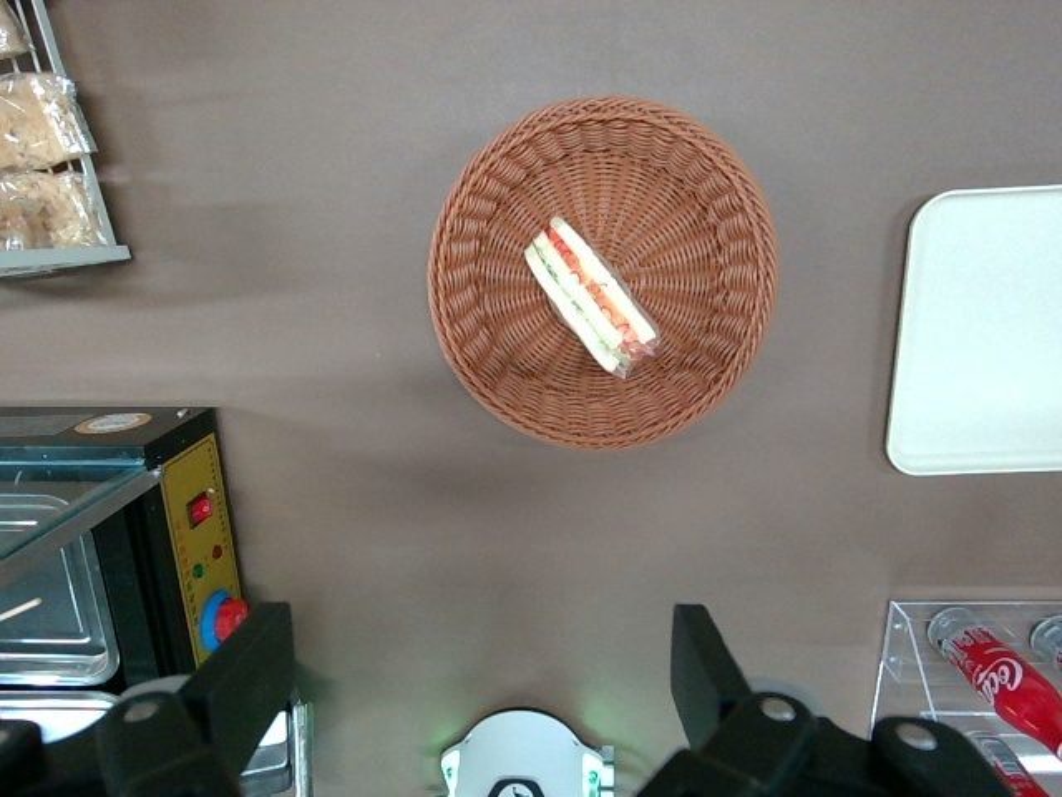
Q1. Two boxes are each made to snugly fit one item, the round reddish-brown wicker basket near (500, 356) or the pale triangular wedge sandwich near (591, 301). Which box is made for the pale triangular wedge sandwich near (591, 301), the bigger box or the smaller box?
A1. the smaller box

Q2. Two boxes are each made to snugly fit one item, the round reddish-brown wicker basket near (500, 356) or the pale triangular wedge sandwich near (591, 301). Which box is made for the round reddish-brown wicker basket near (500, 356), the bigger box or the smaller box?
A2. the bigger box

